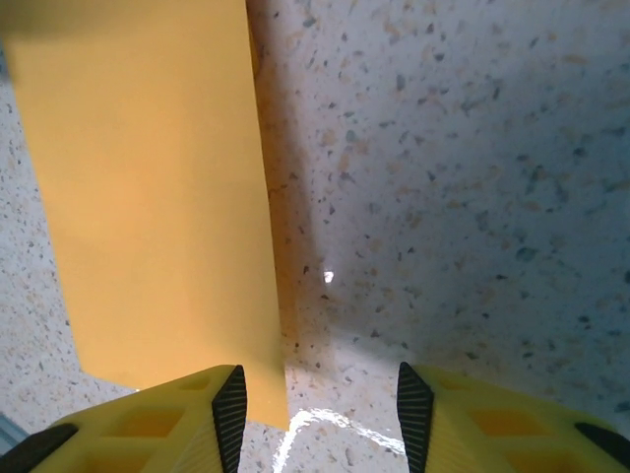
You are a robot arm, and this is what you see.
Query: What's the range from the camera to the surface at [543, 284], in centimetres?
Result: About 7.9 cm
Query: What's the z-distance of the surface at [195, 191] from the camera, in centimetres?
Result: About 11.1 cm
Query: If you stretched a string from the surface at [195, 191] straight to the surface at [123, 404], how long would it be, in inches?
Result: About 2.4 in
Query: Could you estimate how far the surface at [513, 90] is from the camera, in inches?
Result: About 2.9 in
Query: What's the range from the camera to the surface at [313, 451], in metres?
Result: About 0.124 m
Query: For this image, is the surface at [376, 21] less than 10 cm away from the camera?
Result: Yes
